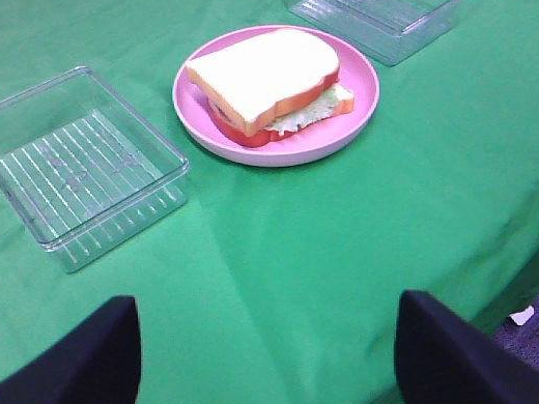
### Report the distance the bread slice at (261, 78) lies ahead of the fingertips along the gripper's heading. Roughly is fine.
40 cm

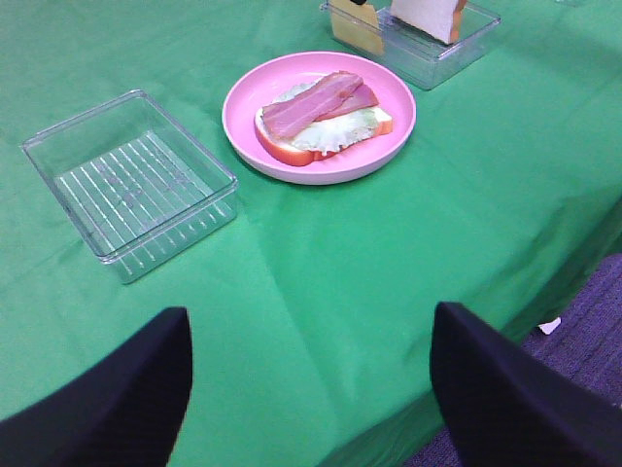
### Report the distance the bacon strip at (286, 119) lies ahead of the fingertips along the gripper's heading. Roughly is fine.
41 cm

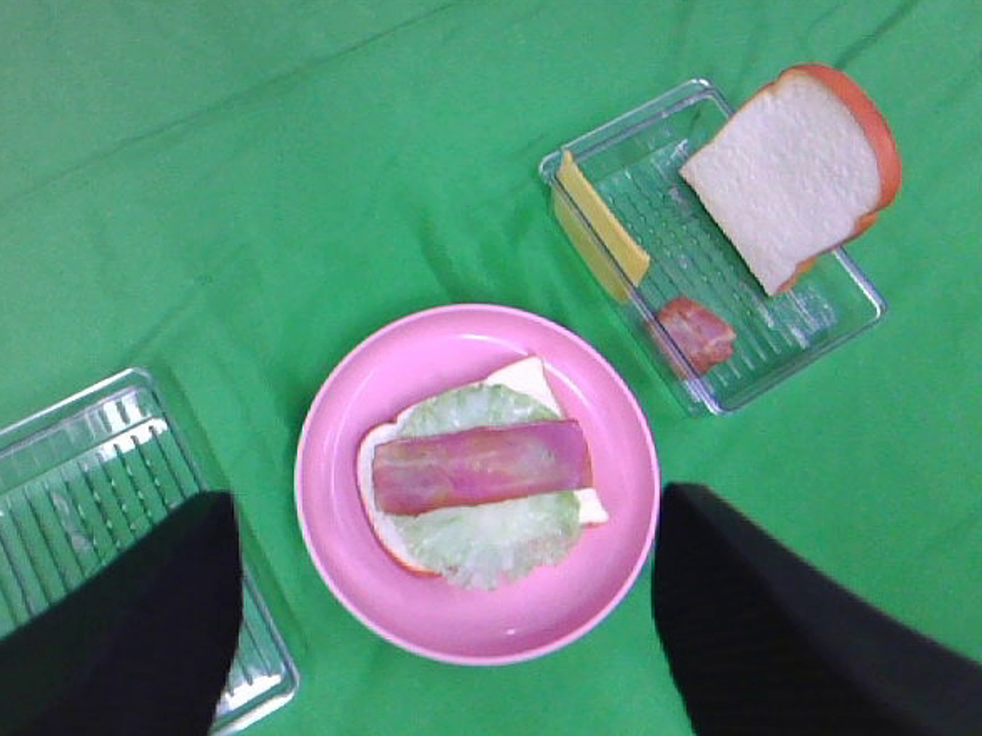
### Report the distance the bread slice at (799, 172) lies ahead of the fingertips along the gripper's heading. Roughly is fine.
39 cm

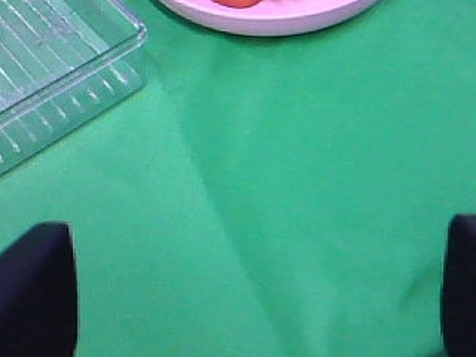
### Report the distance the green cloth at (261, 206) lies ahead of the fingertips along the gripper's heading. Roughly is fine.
25 cm

